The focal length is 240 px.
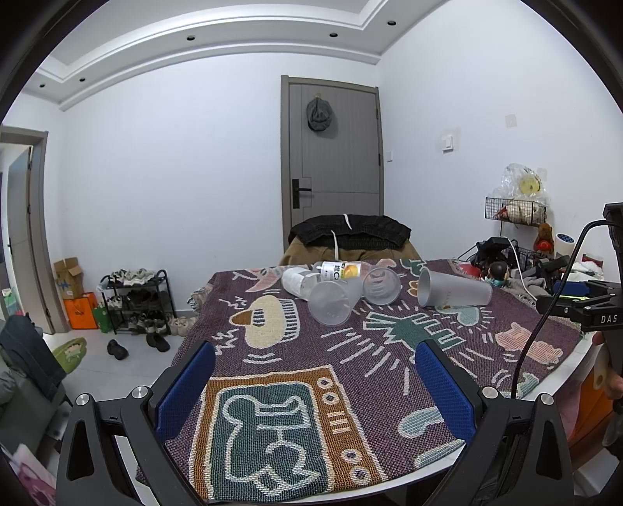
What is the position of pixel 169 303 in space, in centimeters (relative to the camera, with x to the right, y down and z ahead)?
(-123.1, 28.1, 177.2)

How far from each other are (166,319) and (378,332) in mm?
1803

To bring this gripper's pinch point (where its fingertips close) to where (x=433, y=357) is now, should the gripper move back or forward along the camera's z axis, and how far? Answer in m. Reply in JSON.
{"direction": "back", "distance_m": 0.041}

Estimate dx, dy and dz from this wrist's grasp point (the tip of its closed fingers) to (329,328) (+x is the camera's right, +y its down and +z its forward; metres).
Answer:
(0.030, 0.073, 0.305)

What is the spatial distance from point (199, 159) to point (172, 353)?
1487 millimetres

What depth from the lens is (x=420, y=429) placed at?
0.669ft

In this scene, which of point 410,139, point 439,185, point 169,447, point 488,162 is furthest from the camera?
point 410,139

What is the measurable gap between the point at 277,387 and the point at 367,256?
739 millimetres

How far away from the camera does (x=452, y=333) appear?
388mm

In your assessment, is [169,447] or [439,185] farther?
[439,185]

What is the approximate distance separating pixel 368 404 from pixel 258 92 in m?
2.116

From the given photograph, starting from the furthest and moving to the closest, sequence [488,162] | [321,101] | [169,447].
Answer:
[321,101]
[488,162]
[169,447]

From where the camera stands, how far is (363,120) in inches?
69.78

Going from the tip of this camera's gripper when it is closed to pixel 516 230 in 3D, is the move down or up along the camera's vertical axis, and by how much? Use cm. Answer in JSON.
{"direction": "up", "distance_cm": 21.4}

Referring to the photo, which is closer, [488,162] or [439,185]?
[488,162]

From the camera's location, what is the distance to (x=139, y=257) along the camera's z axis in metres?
1.666

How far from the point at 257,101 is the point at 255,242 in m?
1.185

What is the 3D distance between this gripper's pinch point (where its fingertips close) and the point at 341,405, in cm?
18.0

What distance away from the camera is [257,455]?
7.22 inches

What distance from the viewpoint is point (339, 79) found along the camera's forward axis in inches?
63.77

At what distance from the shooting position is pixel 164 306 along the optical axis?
1.674 meters

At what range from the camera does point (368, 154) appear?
1872 mm

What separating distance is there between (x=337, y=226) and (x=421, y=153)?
997 mm

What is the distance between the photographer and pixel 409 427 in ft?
0.693

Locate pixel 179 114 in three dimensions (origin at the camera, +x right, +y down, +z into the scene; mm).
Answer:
(-1091, -1272, 1416)

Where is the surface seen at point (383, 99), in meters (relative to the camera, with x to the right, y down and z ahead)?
(0.619, -1.526, 1.669)

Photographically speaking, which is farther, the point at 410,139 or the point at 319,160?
the point at 319,160
